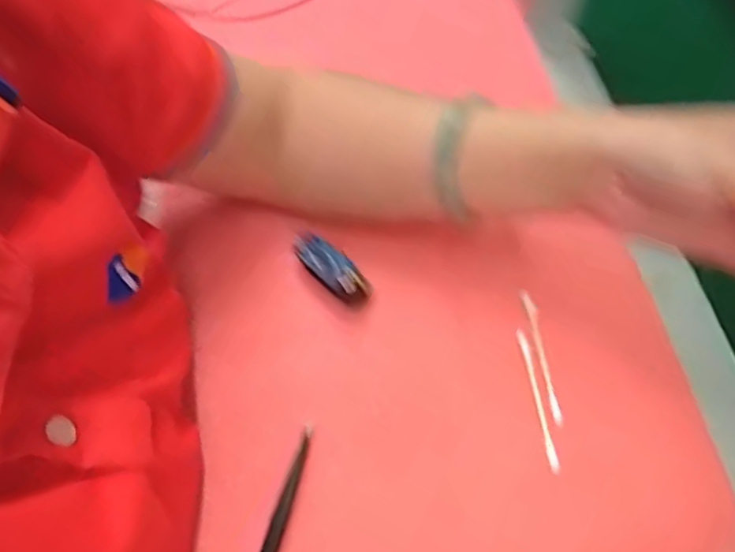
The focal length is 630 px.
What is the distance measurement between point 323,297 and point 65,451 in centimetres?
17.2

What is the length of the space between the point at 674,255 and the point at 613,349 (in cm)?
7.0

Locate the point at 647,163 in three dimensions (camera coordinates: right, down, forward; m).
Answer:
(0.122, -0.049, 0.274)

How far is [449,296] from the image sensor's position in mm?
361

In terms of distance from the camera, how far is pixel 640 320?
1.113ft

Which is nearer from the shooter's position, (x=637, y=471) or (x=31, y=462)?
(x=31, y=462)

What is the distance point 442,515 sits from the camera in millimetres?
310

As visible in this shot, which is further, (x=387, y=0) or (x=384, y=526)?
(x=387, y=0)

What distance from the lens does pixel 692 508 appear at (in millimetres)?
287

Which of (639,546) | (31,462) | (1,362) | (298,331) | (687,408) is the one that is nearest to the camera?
(1,362)

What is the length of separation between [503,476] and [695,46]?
565 millimetres

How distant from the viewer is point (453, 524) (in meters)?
0.307

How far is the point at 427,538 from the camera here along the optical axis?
304 mm

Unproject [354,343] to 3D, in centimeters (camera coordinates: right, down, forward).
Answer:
(-0.7, 3.8, 35.7)

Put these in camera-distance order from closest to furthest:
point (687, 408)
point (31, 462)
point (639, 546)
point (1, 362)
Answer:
point (1, 362), point (31, 462), point (639, 546), point (687, 408)

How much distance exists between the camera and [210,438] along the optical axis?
1.109 ft

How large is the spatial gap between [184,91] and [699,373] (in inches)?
12.16

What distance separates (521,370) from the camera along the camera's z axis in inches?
13.34

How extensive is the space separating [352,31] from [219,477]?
0.494 m

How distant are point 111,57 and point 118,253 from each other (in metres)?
0.087

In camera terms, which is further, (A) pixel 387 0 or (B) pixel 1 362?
(A) pixel 387 0

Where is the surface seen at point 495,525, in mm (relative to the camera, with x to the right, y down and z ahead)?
(62, 120, 303)

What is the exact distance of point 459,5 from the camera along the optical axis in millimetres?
556
